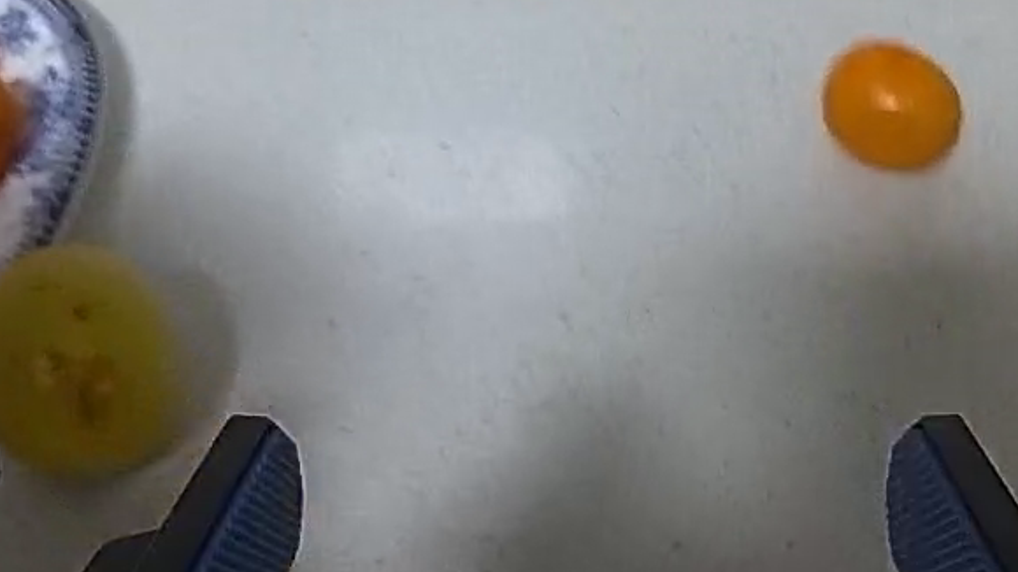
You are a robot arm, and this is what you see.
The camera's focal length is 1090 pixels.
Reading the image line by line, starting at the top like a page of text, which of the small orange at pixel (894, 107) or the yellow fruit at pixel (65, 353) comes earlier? The small orange
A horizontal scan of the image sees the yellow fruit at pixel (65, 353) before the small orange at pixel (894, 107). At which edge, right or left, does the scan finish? Right
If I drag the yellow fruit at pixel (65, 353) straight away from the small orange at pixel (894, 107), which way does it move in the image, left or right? Left
